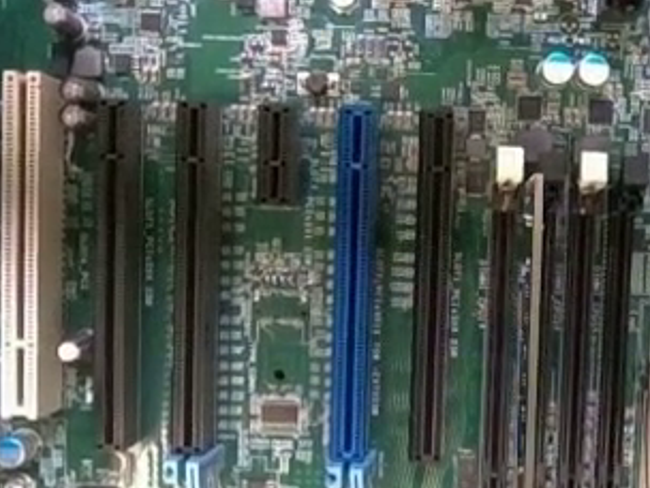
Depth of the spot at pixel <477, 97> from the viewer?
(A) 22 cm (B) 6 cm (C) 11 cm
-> A
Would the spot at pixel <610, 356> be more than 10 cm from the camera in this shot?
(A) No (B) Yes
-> B
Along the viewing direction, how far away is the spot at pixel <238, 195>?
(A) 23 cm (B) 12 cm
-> A
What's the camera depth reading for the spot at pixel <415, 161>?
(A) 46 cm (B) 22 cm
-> B
